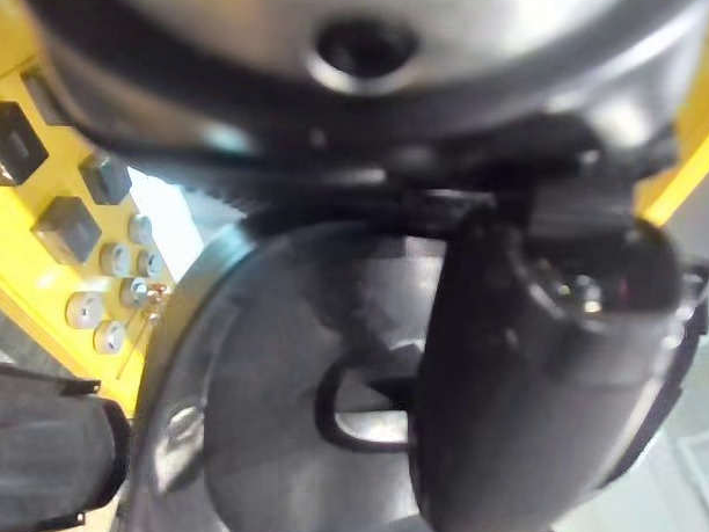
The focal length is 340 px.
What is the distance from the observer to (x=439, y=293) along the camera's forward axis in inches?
2.46

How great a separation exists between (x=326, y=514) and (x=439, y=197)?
90mm

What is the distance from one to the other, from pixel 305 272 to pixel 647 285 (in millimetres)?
59

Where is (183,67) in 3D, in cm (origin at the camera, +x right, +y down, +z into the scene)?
(-2.1, -2.5, 4.6)

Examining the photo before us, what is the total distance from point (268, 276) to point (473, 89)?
5.1 centimetres

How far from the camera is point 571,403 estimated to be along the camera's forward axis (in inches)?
1.84

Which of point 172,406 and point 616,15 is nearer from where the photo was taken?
point 616,15

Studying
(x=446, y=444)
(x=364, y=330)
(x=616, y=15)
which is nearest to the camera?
(x=616, y=15)

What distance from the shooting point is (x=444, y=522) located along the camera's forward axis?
6.5 cm

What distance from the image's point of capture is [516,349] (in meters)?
0.048

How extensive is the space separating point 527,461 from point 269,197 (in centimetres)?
6.3

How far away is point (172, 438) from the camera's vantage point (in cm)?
7.3

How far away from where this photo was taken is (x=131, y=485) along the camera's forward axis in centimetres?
7.0

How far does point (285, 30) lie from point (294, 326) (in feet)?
0.181

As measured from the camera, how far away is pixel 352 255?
76 mm

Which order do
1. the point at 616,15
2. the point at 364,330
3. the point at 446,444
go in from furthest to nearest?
the point at 364,330
the point at 446,444
the point at 616,15

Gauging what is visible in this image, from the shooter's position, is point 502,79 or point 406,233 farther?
point 406,233

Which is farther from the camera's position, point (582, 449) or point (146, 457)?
point (146, 457)

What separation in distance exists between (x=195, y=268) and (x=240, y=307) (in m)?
0.015

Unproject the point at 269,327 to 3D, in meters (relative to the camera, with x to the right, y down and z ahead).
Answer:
(-0.019, 0.014, 0.078)

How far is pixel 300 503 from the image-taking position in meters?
0.090

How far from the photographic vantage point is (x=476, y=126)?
4.8cm

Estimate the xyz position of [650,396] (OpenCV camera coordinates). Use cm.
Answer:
(4.1, 1.8, 4.5)
